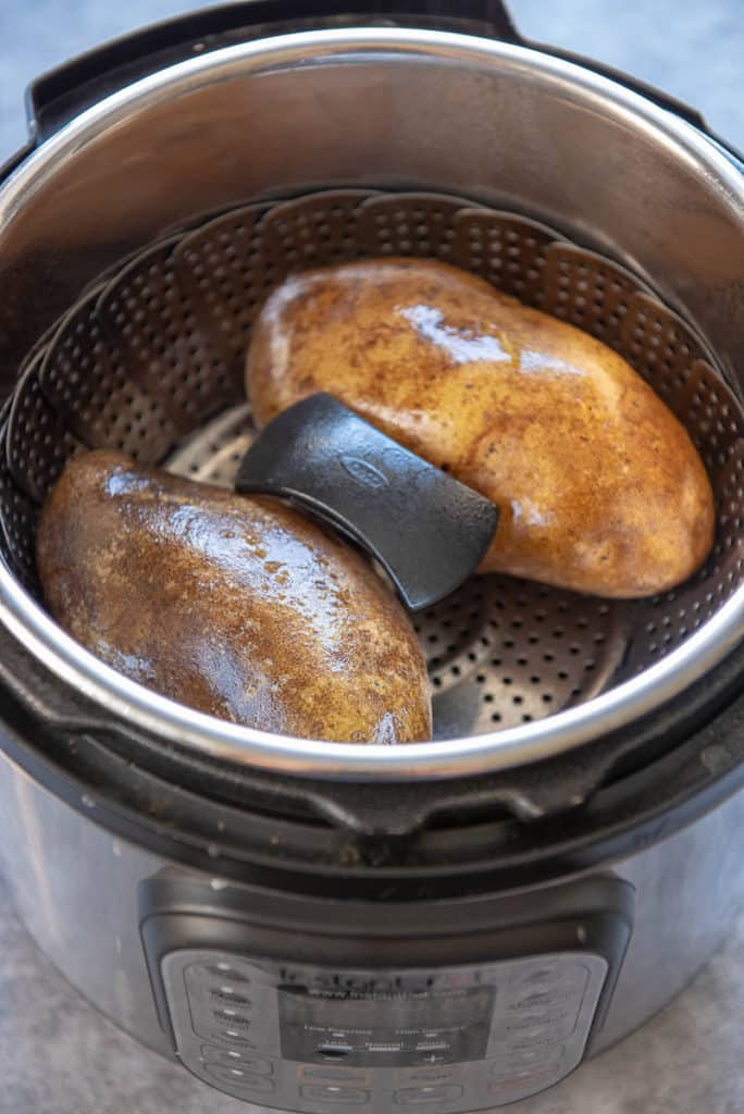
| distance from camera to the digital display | 21.8 inches |
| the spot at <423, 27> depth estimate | 26.8 inches |
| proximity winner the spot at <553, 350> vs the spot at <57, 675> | The spot at <57, 675> |
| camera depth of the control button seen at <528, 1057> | 23.3 inches |
